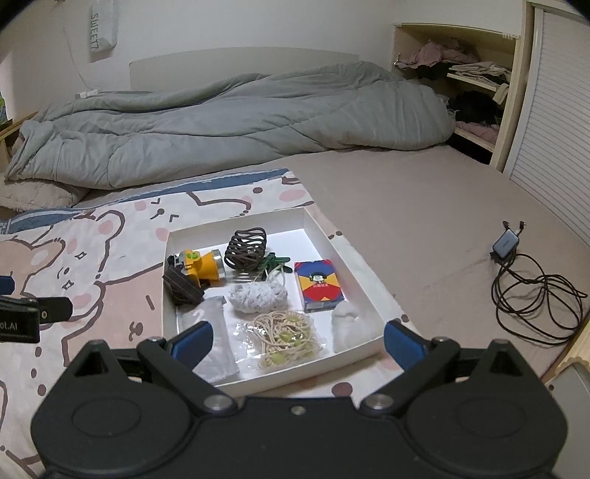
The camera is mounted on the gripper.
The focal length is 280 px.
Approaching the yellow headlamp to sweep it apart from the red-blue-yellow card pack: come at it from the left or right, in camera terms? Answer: Right
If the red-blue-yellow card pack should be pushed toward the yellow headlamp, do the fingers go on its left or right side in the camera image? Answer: Right
